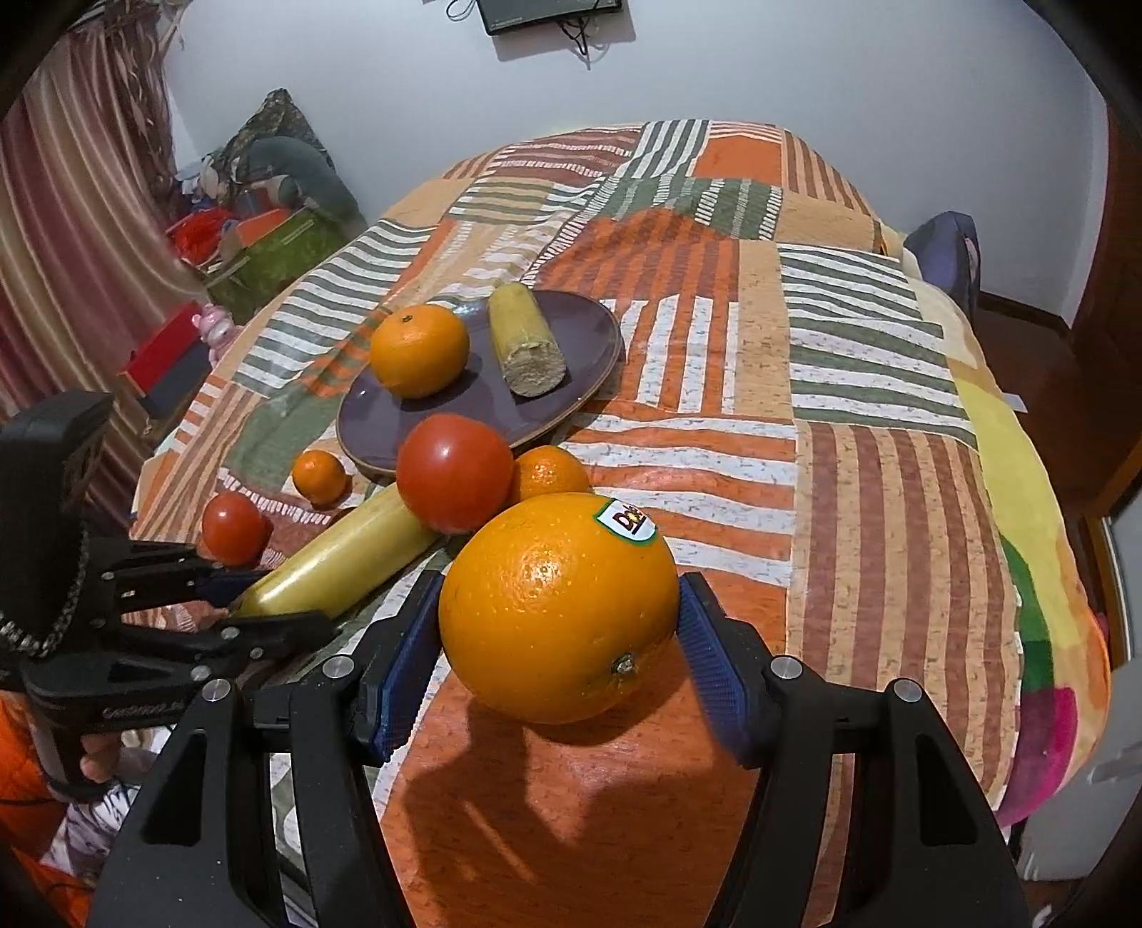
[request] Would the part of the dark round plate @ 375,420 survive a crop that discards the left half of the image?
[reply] no
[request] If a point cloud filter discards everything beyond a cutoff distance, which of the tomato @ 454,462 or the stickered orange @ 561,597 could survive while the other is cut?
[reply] the stickered orange
